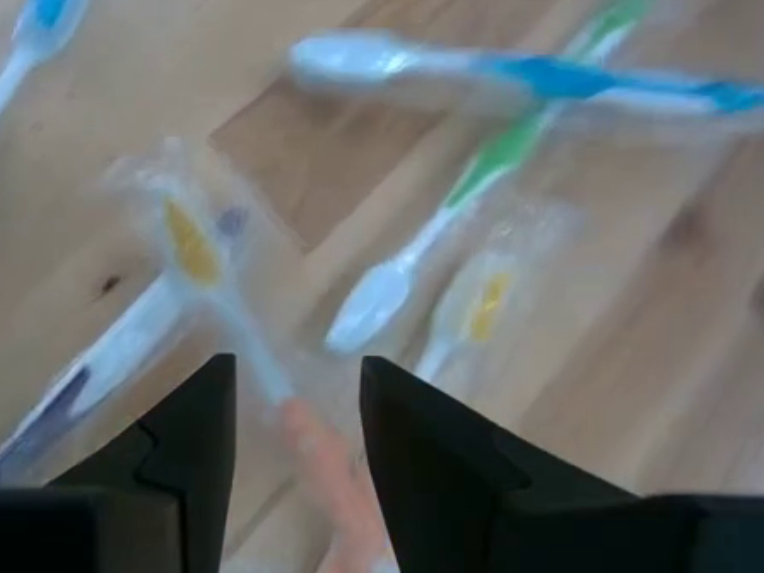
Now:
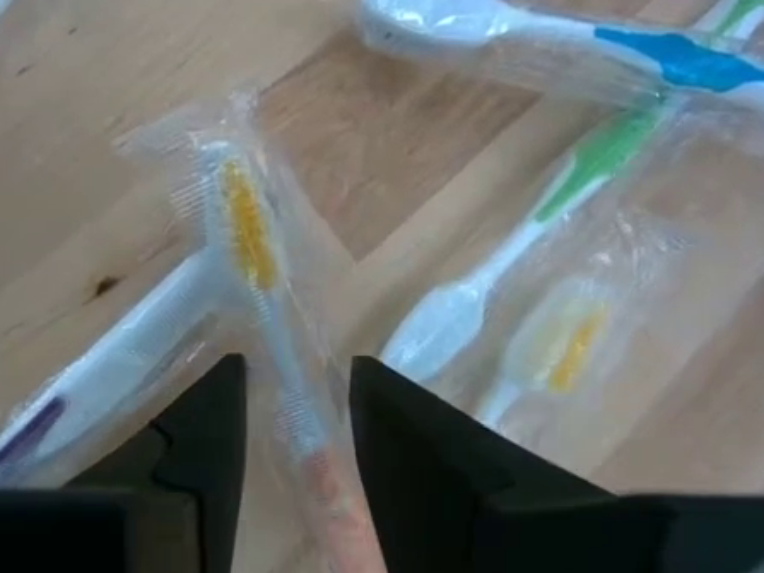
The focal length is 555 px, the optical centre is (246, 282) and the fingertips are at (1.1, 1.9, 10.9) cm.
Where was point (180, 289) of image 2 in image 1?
[166, 285]
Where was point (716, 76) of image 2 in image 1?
[580, 87]
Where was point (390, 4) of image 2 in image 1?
[314, 55]
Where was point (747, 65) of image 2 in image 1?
[604, 76]
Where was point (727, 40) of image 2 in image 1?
[590, 57]
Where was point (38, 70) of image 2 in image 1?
[47, 127]
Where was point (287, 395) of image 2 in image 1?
[256, 364]
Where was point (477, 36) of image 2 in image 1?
[381, 74]
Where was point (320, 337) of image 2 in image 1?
[283, 316]
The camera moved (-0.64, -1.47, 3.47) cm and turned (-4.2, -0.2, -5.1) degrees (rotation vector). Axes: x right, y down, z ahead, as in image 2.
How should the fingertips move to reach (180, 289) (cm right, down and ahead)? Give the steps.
Same point in image 1: (166, 285)
Lens distortion: small
Without the rotation = (166, 285) rotated by (4.2, 0.2, 5.1) degrees = (170, 237)
Disparity in y = 237 - 289 = -52 px
Pixels from centre = 237 - 282 = -45 px
Depth = (focal length * move down - pixels from centre * move ahead) / disparity = (555 * (-1.47) - (-45) * 3.47) / (-52) = (-815.85 - (-156.15)) / (-52) = -659.7 / (-52) = 12.7 cm
Right of the camera = (x - centre x) * depth / focal length = (180 - 246) * 12.7 / 555 = -1.5 cm
Down from the camera = (y - centre y) * depth / focal length = (289 - 282) * 12.7 / 555 = 0.2 cm
From the fingertips = (right, down, depth) - fingertips = (-1.5, 0.2, 12.7) - (1.1, 1.9, 10.9) = (-2.6, -1.7, 1.8) cm
Would the fingertips close on that exact spot? no
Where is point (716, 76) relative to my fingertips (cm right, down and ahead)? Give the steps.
Same point in image 1: (580, 87)
Lens distortion: small
Without the rotation = (580, 87) rotated by (4.2, 0.2, 5.1) degrees = (610, 71)
Disparity in x = 610 - 716 = -106 px
Pixels from centre = 610 - 246 = 364 px
Depth = (focal length * move right - pixels from centre * move ahead) / disparity = (555 * (-0.64) - 364 * 3.47) / (-106) = (-355.2 - 1263.08) / (-106) = -1618.28 / (-106) = 15.3 cm
Right of the camera = (x - centre x) * depth / focal length = (716 - 246) * 15.3 / 555 = 13.0 cm
Down from the camera = (y - centre y) * depth / focal length = (76 - 282) * 15.3 / 555 = -5.7 cm
From the fingertips = (right, down, depth) - fingertips = (13.0, -5.7, 15.3) - (1.1, 1.9, 10.9) = (11.9, -7.6, 4.4) cm
Would the fingertips close on that exact spot? no
